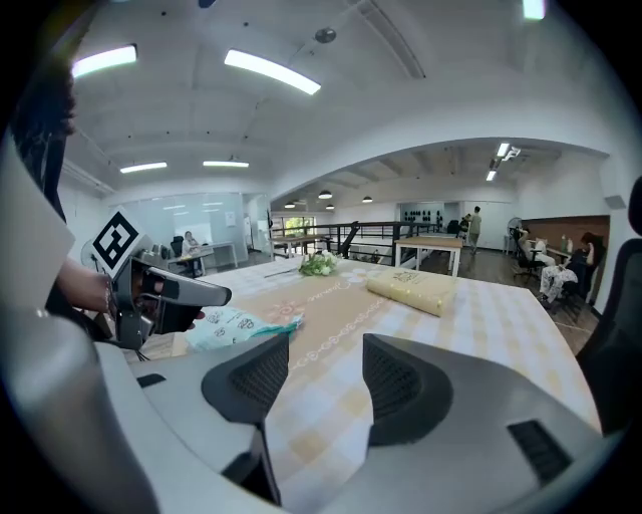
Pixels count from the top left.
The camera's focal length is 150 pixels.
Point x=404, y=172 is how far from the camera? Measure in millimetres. 4253 millimetres
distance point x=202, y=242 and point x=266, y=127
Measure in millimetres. 3852 millimetres
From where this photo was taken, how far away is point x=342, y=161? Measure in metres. 2.936 metres
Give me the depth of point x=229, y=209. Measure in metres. 4.517 metres
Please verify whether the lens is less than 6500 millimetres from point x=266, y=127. yes
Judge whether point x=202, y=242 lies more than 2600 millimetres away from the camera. yes
